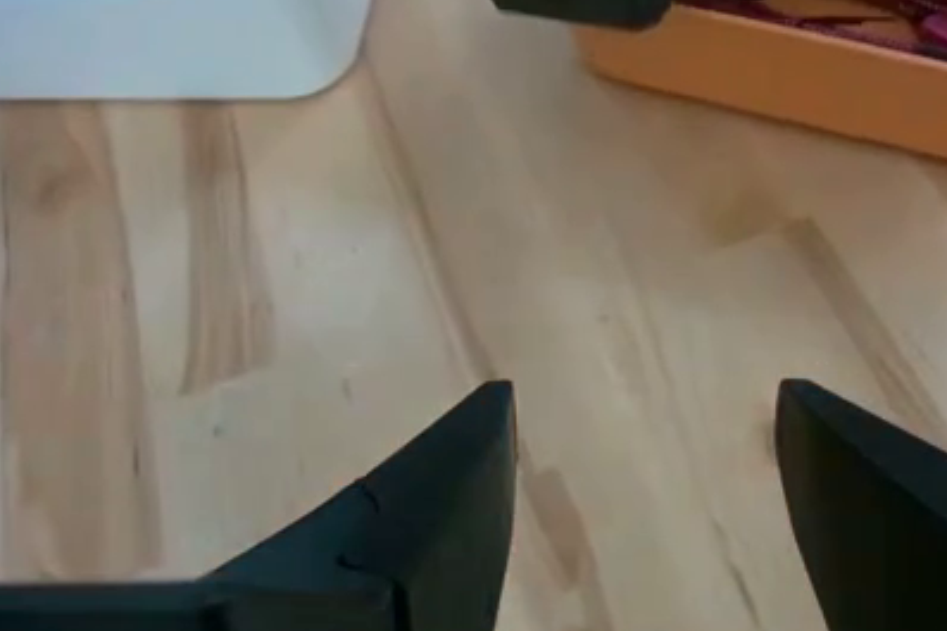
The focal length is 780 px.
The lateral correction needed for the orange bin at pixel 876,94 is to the right.
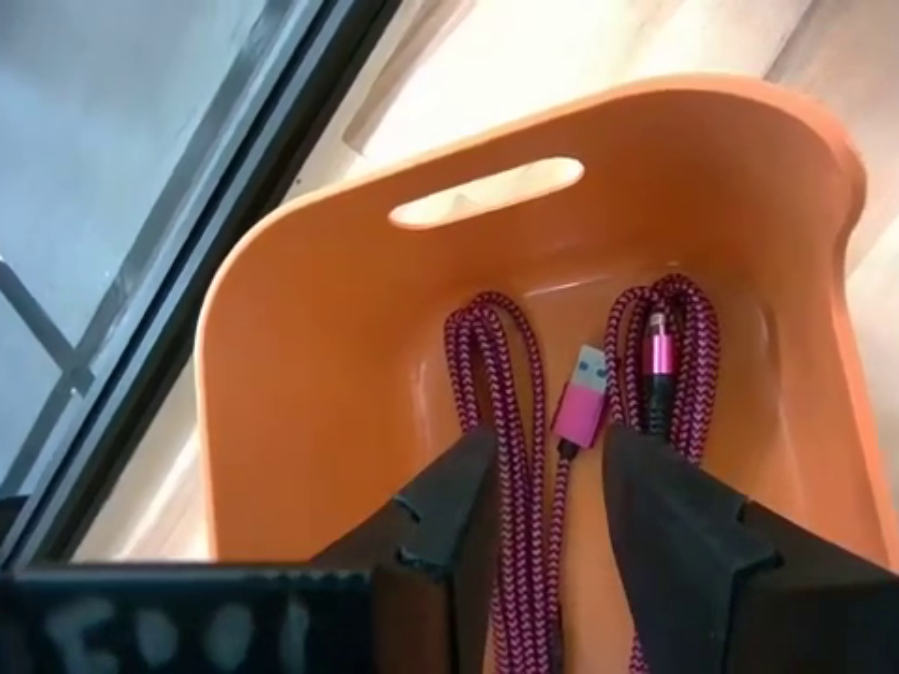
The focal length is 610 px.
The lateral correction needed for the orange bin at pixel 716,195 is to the right.
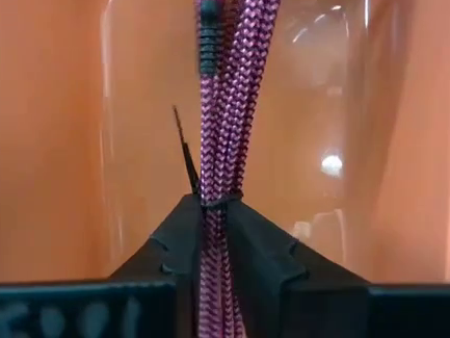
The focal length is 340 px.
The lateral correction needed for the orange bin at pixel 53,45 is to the left.
